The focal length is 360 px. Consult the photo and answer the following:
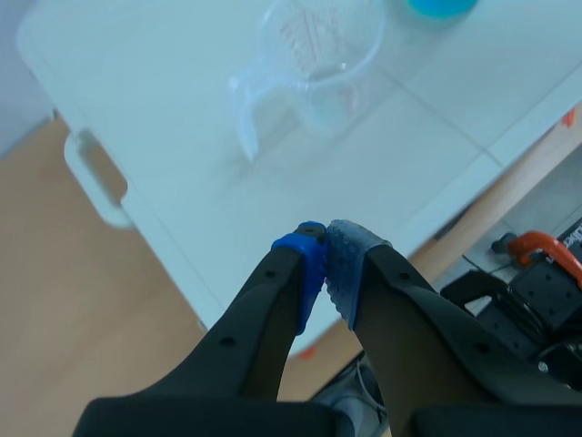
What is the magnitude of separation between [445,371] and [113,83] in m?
0.440

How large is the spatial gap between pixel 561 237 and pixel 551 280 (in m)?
0.062

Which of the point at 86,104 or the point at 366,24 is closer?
the point at 366,24

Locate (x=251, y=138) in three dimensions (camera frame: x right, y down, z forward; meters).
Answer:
(-0.037, -0.076, 0.313)

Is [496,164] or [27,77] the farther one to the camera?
[27,77]

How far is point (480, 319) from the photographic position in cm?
44.3

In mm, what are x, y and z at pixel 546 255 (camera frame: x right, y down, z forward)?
(317, 37, 446)

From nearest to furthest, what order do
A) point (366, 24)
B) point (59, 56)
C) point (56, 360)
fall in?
point (366, 24) → point (59, 56) → point (56, 360)

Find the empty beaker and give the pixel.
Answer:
[314, 59]

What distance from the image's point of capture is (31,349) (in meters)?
0.570

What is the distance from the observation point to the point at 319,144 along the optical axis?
0.329 metres

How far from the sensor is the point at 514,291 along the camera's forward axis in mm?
416

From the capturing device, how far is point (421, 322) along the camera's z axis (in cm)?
7.6

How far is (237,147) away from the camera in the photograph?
0.345 meters

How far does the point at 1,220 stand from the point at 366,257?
2.572ft

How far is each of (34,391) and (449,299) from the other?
2.180ft

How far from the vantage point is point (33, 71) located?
418mm

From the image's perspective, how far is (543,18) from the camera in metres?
0.320
